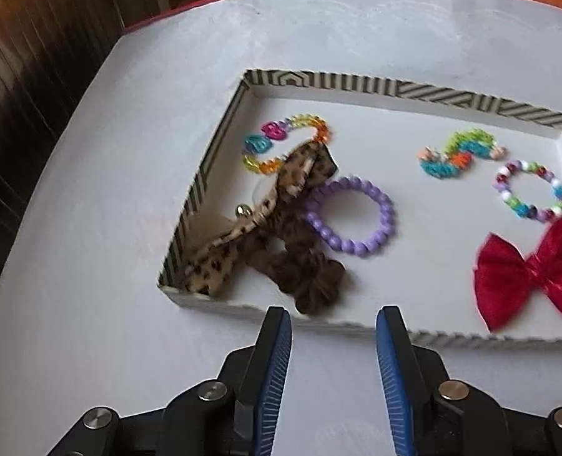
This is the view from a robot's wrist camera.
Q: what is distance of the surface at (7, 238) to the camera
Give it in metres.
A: Approximately 0.413 metres
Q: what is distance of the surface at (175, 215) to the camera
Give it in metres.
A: Approximately 0.313 metres
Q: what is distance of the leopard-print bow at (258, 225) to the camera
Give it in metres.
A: Approximately 0.275 metres
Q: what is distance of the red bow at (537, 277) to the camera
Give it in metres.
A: Approximately 0.230 metres
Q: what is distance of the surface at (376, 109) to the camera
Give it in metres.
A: Approximately 0.348 metres
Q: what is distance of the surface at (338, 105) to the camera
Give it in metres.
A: Approximately 0.355 metres
